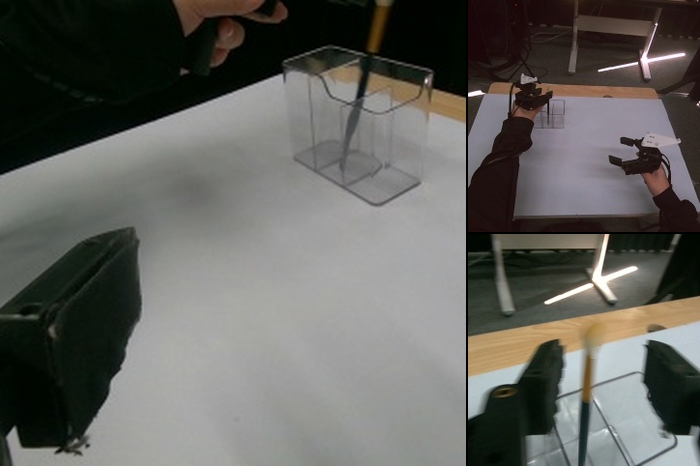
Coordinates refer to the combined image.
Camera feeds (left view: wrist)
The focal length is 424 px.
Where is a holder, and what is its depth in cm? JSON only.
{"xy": [360, 121], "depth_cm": 32.8}
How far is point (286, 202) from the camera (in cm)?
38.7
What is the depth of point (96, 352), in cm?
7.4
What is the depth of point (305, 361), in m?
0.255
